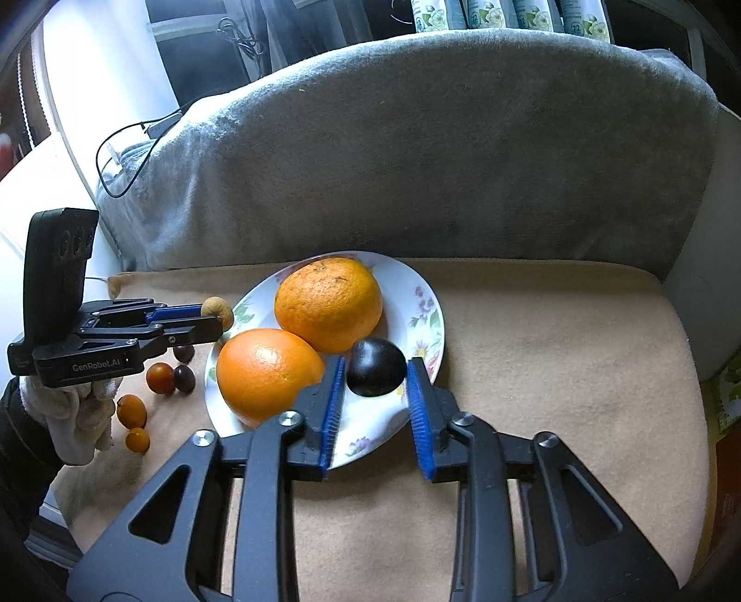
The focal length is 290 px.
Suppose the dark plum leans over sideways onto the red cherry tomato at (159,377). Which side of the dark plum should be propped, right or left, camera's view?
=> Left
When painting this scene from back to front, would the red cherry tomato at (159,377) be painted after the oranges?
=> No
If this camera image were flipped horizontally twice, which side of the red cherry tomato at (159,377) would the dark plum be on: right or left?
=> Right
